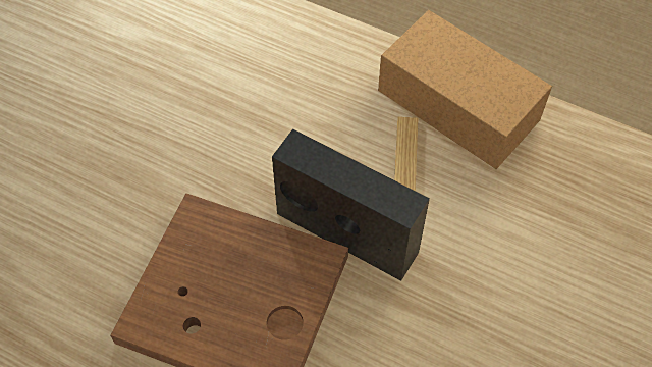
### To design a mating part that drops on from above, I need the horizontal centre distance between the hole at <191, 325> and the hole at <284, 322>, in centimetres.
11

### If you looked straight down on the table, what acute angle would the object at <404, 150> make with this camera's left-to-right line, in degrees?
85

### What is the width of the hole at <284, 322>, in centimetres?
4

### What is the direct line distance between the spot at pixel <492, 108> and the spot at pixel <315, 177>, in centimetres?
27

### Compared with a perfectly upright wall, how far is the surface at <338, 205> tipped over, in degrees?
0

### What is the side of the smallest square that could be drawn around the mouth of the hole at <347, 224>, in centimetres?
3

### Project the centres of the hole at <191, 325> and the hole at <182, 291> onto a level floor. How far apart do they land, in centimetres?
4

